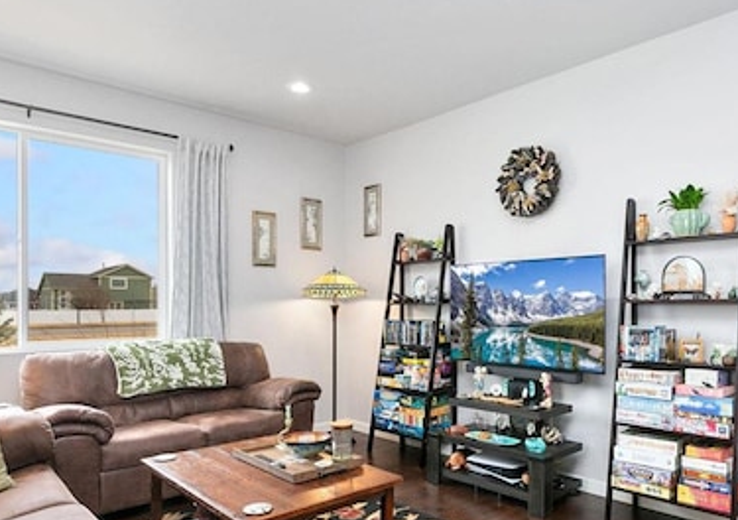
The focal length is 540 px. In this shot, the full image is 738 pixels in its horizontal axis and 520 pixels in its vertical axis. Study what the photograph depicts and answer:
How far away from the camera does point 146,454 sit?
310 centimetres

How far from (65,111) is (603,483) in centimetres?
434

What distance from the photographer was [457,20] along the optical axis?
3103mm

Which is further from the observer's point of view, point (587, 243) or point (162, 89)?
point (162, 89)

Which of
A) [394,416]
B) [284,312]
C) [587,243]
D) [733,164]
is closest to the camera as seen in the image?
[733,164]

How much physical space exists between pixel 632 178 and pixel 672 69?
2.03 feet

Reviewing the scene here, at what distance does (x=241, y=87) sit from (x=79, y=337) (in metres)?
2.16

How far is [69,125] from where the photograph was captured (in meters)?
4.07

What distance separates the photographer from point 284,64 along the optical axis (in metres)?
3.75

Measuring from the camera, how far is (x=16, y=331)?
3840 millimetres

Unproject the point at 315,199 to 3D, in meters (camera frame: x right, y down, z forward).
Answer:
(-0.47, -0.54, 5.26)

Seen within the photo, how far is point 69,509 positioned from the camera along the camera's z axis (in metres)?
2.05

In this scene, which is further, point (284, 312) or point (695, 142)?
point (284, 312)

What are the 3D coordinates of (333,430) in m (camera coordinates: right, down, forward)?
(-0.15, 0.77, 2.36)

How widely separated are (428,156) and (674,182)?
206 cm

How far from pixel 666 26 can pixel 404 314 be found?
2.74 metres

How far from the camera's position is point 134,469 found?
3.03 m

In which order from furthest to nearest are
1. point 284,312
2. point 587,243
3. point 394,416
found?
point 284,312 → point 394,416 → point 587,243

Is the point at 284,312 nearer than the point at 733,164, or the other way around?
the point at 733,164

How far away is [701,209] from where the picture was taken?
2.85m

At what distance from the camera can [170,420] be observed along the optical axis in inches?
142

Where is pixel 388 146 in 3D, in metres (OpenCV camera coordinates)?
(0.21, -0.99, 5.02)

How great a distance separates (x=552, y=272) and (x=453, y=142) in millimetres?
1517
